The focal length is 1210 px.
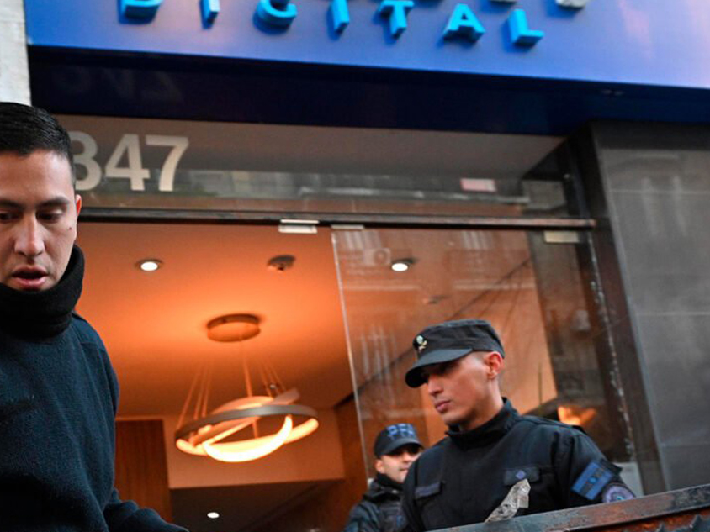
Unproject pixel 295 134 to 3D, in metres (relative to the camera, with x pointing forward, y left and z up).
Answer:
(7.16, 0.35, 0.77)

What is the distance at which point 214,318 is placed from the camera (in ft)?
31.0

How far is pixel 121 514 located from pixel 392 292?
489 cm

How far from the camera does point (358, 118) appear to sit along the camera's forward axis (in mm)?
7167

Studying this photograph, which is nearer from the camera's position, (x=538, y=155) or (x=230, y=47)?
(x=230, y=47)

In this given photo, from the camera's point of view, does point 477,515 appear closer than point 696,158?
Yes

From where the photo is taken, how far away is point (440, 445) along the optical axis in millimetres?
4279

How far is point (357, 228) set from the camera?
23.6ft

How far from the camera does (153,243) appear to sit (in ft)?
24.7

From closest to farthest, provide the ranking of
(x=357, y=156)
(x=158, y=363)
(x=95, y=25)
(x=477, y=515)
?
(x=477, y=515), (x=95, y=25), (x=357, y=156), (x=158, y=363)

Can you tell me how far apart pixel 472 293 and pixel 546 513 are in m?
5.32

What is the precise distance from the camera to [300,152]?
720 cm

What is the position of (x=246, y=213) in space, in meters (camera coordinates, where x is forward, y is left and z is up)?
(6.94, 0.63, 0.30)

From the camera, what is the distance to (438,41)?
22.2 feet

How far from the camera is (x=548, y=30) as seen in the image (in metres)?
7.09

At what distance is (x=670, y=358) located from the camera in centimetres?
708

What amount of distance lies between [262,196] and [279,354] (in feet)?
12.2

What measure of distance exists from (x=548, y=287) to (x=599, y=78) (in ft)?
4.22

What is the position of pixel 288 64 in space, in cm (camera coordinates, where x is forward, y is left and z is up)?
(638, 35, 105)

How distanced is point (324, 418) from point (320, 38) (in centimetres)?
684

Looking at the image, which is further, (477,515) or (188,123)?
(188,123)

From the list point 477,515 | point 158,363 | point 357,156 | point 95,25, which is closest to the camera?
point 477,515

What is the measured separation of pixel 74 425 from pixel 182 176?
4.91m
